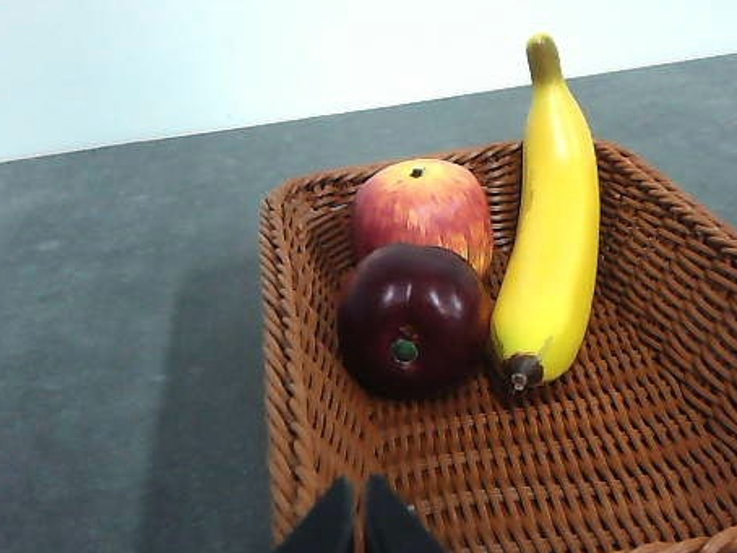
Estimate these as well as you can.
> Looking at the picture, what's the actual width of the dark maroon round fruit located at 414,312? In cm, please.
Looks like 6.2 cm.
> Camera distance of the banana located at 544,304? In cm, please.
About 29.9 cm.
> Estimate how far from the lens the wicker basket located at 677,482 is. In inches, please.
Depth: 10.6 in.
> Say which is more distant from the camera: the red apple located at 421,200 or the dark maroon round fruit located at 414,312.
The red apple is farther.
